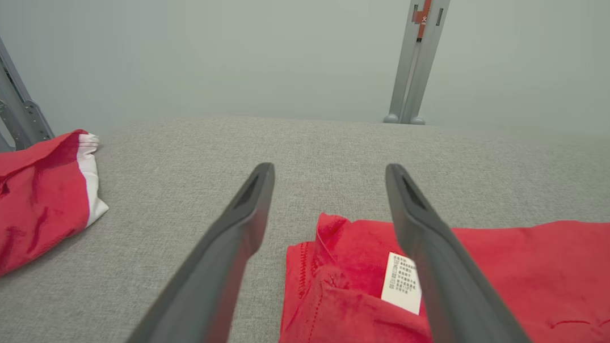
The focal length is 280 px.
Where along the depth axis is the surface at x=196, y=194, counting from the camera in metres?
approximately 0.282 m

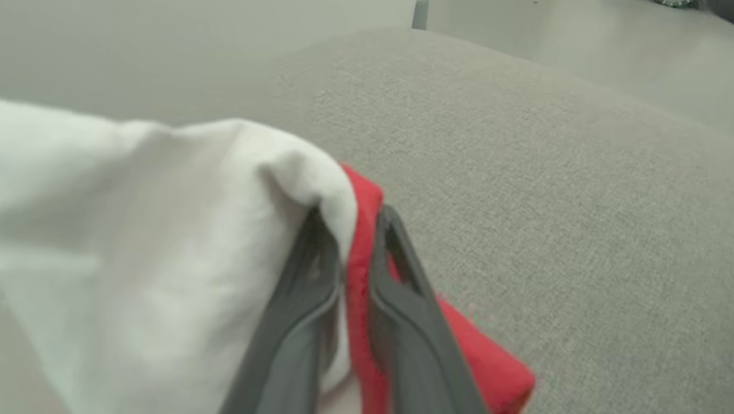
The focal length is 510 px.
Where along the depth axis is the surface at x=83, y=22, counting from the camera in metres?
approximately 0.558 m

